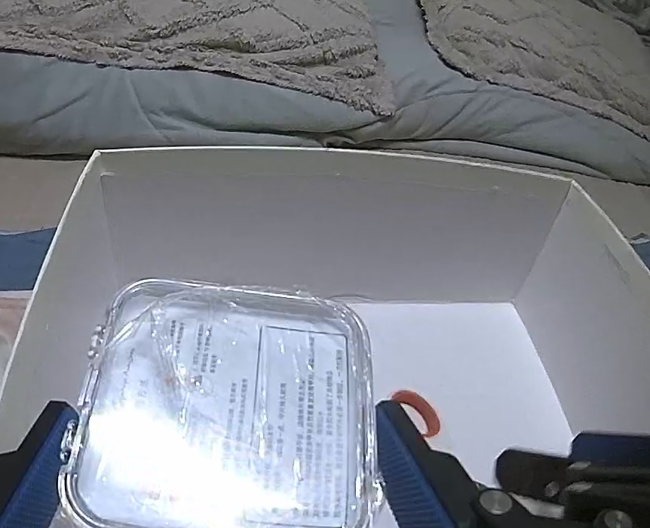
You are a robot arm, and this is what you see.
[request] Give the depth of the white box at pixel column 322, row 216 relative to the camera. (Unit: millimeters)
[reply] 270 mm, roughly.
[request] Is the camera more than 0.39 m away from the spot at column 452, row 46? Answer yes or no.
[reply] Yes.
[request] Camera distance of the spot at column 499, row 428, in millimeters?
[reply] The depth is 268 mm.
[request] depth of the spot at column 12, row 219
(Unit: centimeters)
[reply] Its depth is about 35.9 cm.
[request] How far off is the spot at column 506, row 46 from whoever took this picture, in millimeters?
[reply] I'd say 638 mm.
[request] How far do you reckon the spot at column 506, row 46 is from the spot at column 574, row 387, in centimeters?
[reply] Estimated: 56.3 cm.
